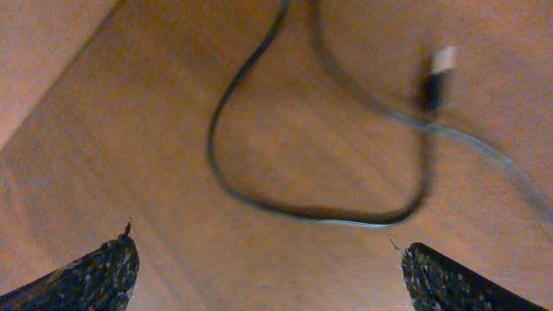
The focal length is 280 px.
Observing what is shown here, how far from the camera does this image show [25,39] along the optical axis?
171 mm

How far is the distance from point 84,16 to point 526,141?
10.91 inches

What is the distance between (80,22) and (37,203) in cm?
12.7

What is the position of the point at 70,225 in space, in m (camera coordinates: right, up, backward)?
(-0.139, -0.047, -0.187)

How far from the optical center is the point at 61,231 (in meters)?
0.19

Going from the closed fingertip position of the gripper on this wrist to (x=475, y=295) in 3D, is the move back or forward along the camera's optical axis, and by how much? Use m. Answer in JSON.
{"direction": "back", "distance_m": 0.030}

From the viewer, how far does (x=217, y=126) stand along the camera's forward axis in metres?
0.17

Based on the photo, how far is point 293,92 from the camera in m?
0.17

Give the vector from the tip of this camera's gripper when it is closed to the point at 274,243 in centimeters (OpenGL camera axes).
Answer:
(-0.1, -1.7, -6.8)

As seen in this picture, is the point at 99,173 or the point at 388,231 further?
the point at 99,173

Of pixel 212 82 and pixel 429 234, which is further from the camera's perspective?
pixel 212 82

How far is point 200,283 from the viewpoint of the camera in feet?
0.55

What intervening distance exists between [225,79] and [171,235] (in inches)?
4.04

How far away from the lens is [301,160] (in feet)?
0.54

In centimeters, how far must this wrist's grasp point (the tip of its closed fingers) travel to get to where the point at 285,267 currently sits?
7.3

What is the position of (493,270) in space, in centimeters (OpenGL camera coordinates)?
(11.2, -5.9, -14.4)

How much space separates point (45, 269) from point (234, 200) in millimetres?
141

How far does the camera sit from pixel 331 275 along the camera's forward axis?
157mm

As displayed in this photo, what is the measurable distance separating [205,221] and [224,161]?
38 millimetres

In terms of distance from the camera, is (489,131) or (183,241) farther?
(183,241)

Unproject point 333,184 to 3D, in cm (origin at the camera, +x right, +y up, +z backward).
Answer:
(3.2, -1.6, -16.0)

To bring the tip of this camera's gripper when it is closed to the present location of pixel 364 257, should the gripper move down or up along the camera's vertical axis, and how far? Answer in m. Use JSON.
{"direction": "down", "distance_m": 0.022}

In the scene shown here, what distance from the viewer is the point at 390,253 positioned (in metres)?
0.15

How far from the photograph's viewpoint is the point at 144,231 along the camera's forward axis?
0.582 ft

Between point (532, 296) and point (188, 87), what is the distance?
0.724ft
